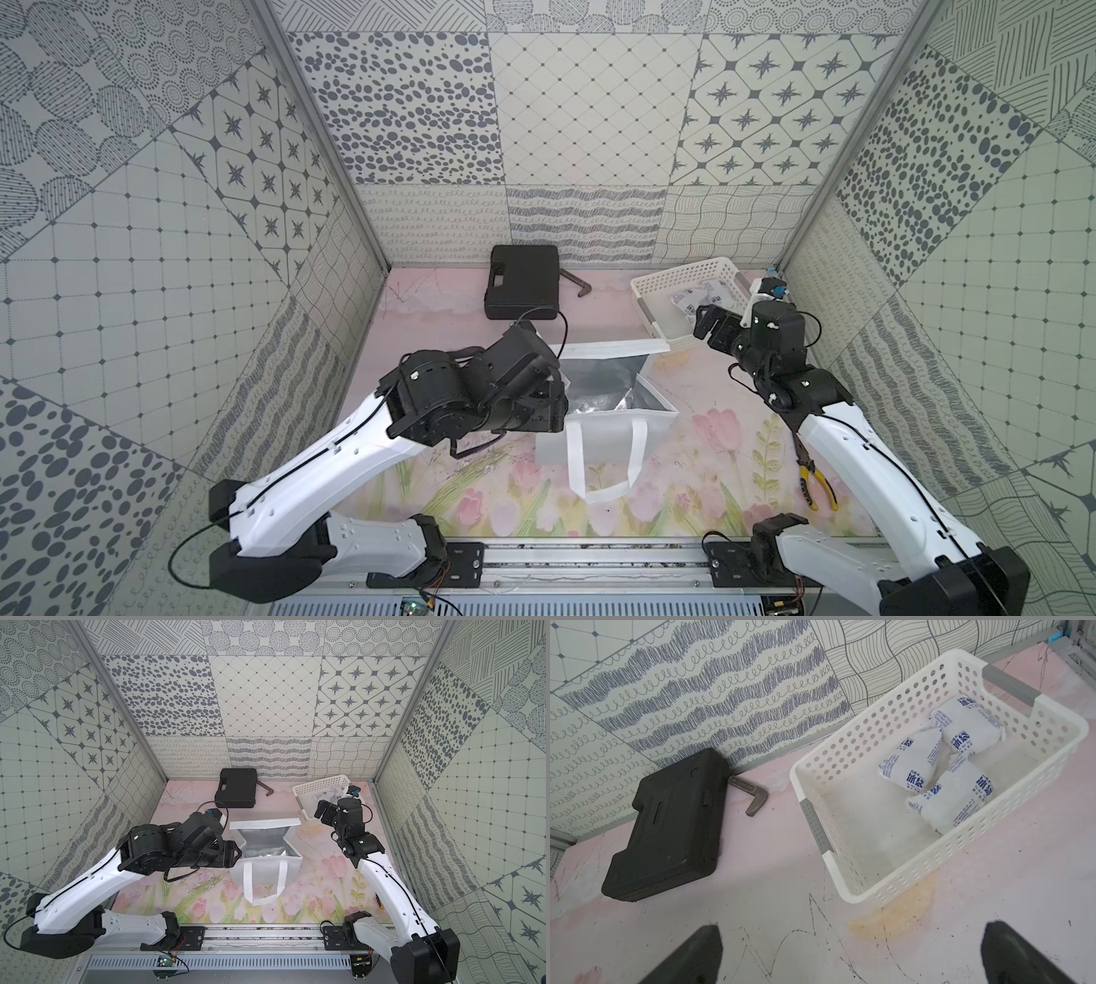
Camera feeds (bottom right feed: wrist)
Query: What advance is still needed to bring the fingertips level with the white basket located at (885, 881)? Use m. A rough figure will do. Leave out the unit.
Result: 0.14
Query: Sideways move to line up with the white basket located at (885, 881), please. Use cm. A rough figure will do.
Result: 3 right
